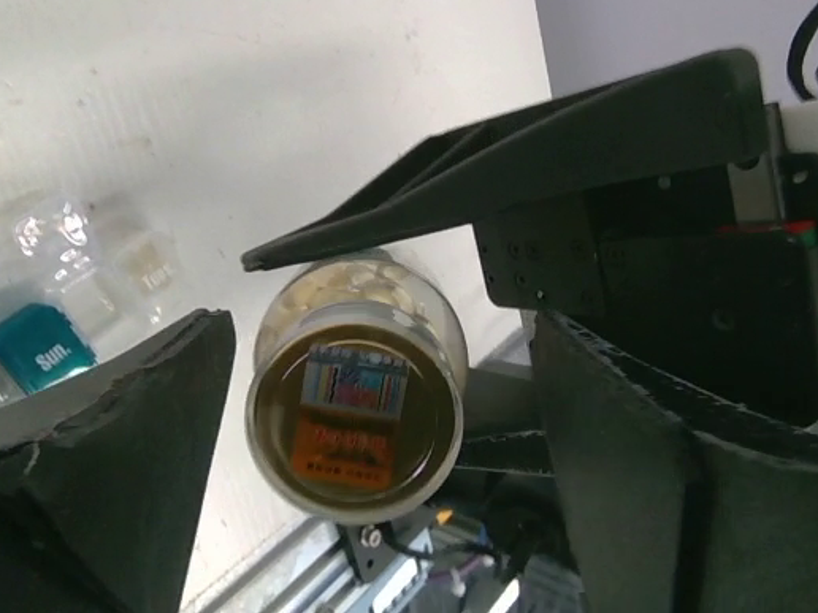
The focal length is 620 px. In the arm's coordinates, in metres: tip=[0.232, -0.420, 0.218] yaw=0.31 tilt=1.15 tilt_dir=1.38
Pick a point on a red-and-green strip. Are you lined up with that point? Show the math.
Red-and-green strip: at (799, 232)
Spot straight below the gripper: (379, 320)
Offset right in the picture ≈ 0.040 m
Offset up in the picture ≈ 0.021 m
Picture right, in the arm's axes = (cos(yaw), sin(yaw)) = (cos(0.31), sin(0.31)) = (0.952, 0.305)
Picture up, in the arm's axes = (-sin(yaw), cos(yaw)) = (-0.305, 0.952)
Move = offset right · picture right + offset up · picture up = 0.040 · (0.952, 0.305) + 0.021 · (-0.305, 0.952) = (0.032, 0.032) m
Goal = tip + move = (0.232, -0.420) + (0.032, 0.032) = (0.264, -0.388) m
Distance to move = √(0.032² + 0.032²) = 0.045 m
Lined up (within 0.02 m)? 0.045 ≥ 0.02, so no
